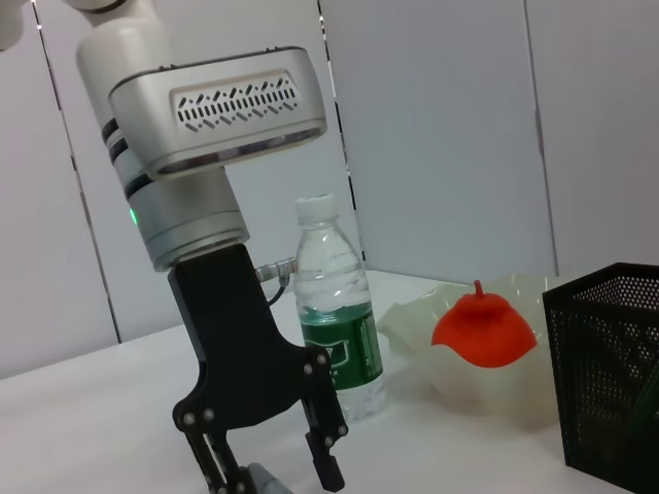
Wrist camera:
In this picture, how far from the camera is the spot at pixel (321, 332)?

Somewhere near 18.9 inches.

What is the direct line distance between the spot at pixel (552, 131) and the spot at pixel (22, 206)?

Best guess: 26.0 inches.

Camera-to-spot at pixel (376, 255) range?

Approximately 40.5 inches.

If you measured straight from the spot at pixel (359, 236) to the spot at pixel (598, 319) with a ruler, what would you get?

About 28.9 inches.

